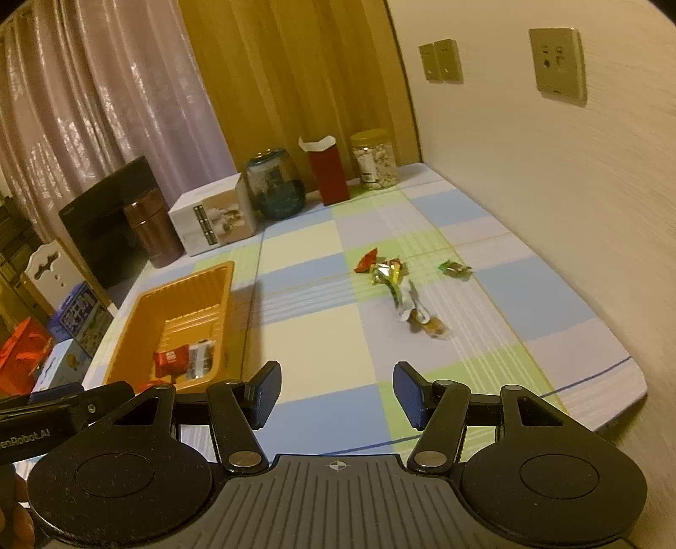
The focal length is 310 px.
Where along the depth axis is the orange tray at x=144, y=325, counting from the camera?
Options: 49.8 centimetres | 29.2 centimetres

49.8 centimetres

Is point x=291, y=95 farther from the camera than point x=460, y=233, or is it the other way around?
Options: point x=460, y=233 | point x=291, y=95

point x=291, y=95

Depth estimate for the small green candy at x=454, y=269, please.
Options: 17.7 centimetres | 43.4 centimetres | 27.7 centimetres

43.4 centimetres

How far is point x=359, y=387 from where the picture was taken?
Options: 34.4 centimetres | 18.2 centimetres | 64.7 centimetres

34.4 centimetres

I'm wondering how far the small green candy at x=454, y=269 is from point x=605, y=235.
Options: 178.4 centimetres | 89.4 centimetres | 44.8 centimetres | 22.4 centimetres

22.4 centimetres

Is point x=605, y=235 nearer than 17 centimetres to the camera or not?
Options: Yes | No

No

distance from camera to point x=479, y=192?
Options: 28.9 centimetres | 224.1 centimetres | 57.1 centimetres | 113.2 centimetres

57.1 centimetres

